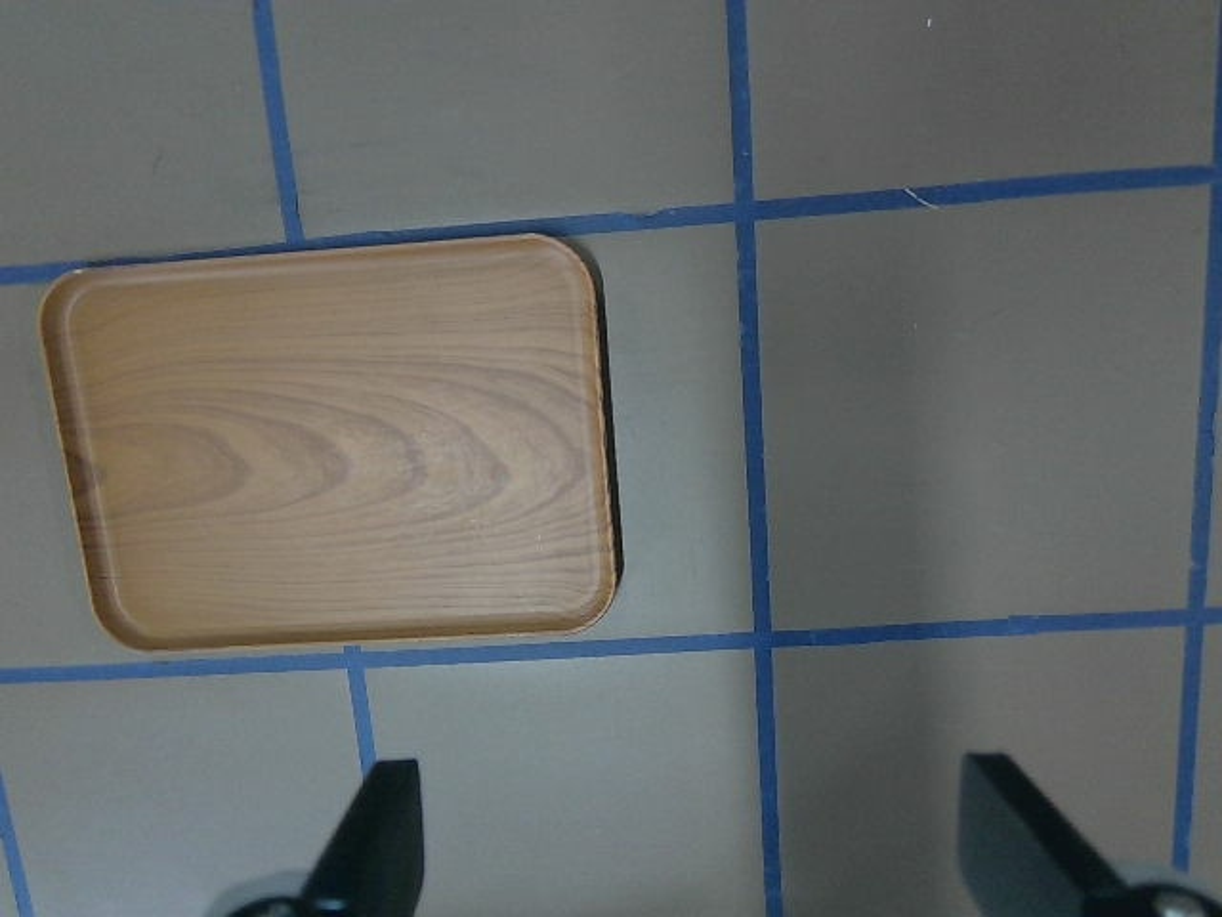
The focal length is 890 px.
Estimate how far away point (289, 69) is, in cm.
46.6
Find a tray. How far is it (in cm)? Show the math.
Position in the image: (325, 444)
Edge pixels: (68, 469), (606, 428)
Apparent size = sqrt((606 - 68)^2 + (469 - 428)^2) = 540 px
True size ≈ 31.6 cm
Depth = focal length * true size / apparent size = 890 * 31.6 / 540 = 52.1 cm
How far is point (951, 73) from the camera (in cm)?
44.9
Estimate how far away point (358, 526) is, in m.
0.51
